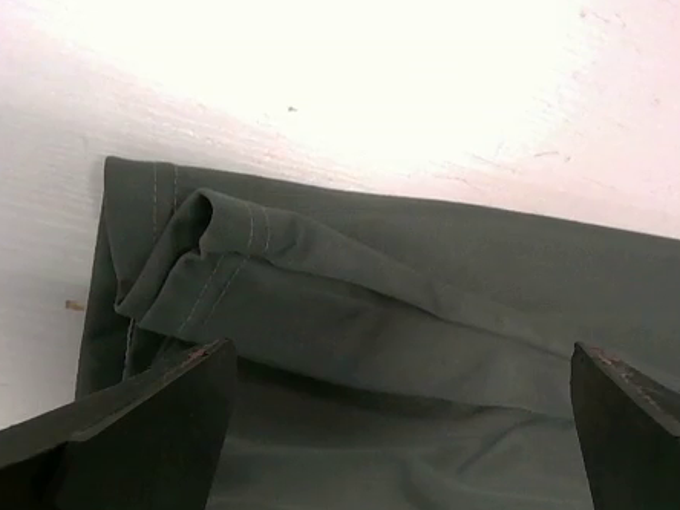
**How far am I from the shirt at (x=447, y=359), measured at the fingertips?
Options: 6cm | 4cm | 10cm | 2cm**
10cm

